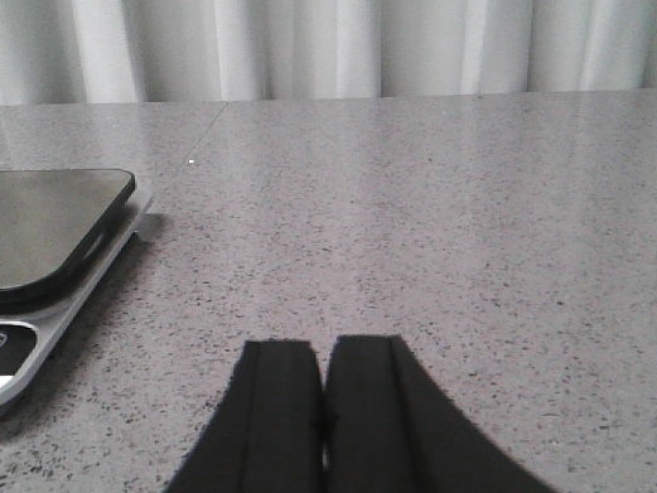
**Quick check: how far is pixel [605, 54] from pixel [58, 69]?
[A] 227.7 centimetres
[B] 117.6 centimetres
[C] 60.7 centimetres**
[C]

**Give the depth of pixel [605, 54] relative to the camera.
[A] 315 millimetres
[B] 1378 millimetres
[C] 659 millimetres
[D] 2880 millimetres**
[C]

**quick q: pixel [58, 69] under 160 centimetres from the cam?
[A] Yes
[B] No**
[A]

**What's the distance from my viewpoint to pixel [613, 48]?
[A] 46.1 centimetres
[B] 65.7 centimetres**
[B]

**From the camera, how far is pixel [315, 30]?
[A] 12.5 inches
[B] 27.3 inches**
[B]

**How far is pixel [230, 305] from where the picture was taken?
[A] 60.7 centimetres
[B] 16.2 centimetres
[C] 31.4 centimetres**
[C]

